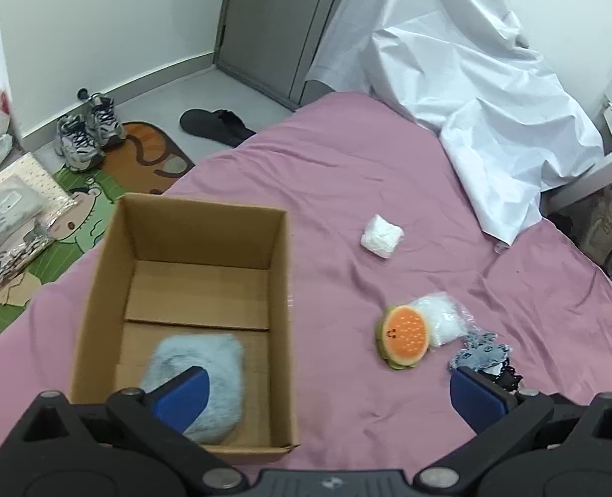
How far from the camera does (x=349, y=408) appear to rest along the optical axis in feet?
1.025

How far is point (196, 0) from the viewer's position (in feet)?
3.828

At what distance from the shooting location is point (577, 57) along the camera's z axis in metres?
0.691

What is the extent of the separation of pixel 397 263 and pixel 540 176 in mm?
453

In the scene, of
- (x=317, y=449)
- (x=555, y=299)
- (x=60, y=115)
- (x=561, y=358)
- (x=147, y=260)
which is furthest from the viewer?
(x=60, y=115)

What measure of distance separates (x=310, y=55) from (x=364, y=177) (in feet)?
3.091

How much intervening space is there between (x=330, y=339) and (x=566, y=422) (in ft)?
0.951

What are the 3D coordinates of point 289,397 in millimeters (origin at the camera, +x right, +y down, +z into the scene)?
(-11, 96, 226)

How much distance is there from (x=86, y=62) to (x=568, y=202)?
4.815 ft

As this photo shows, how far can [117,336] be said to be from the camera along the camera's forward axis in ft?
0.953

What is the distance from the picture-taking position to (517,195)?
584mm

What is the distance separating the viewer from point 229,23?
1345mm

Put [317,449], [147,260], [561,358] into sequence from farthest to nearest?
[561,358] → [147,260] → [317,449]

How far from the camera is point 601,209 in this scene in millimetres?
749

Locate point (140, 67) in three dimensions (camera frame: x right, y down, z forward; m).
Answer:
(-0.641, -0.702, 1.202)

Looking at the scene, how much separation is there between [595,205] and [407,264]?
2.439 ft

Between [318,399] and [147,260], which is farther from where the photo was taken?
[147,260]

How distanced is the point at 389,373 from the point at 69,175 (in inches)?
42.22

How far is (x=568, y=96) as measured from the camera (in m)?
0.584

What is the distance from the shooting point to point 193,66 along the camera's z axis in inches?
55.69

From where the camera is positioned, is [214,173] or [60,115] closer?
[214,173]

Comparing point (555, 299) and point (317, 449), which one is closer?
point (317, 449)

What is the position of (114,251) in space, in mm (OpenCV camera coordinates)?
(-161, 0, 284)
